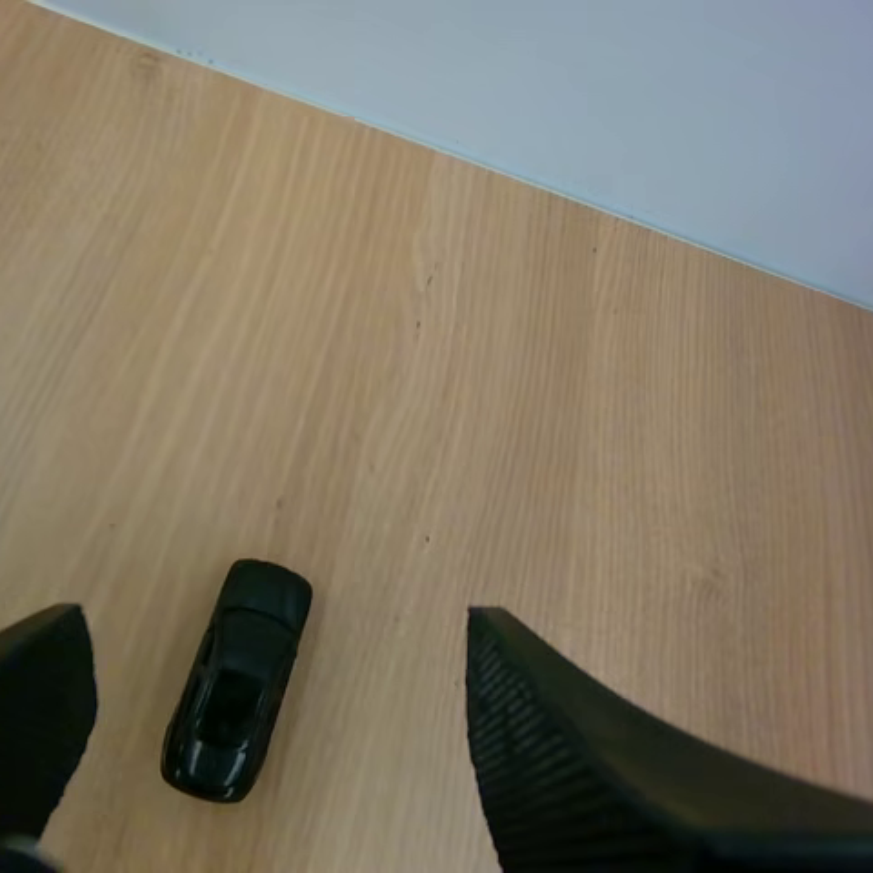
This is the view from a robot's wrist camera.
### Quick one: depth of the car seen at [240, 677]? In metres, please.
Approximately 0.193 metres.

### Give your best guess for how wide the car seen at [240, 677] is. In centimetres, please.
I'd put it at 2.6 centimetres.

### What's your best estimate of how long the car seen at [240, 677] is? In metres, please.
My estimate is 0.066 metres.

